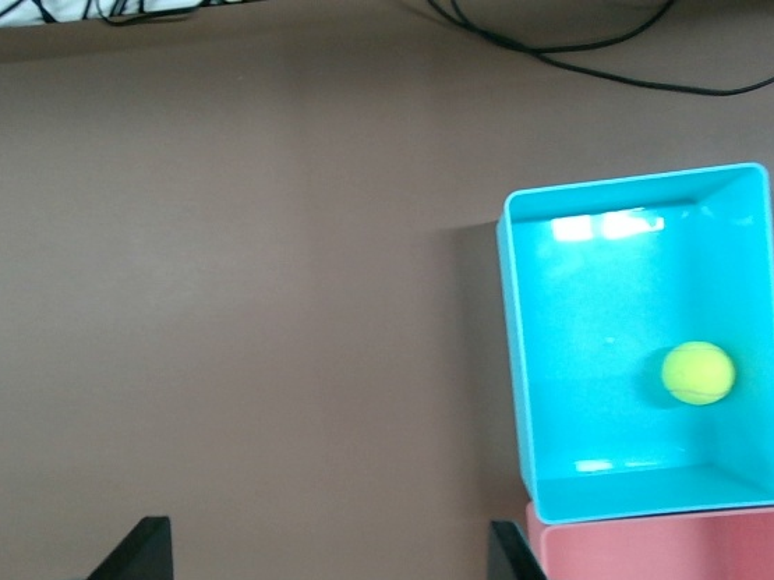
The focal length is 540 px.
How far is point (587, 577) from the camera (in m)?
0.590
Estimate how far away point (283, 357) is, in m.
0.612
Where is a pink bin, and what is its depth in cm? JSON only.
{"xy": [727, 568], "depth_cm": 58.0}
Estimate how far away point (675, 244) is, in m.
0.584
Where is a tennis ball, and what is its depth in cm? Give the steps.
Position in the image: (696, 370)
Edges: (697, 342), (697, 405)
Apparent size = 405 − 342 = 63 px
Actual size ≈ 6.5 cm
Distance from the camera = focal length × actual size / apparent size = 540 × 6.5 / 63 = 55.7 cm
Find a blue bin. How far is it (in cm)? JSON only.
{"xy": [628, 268], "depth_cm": 58.8}
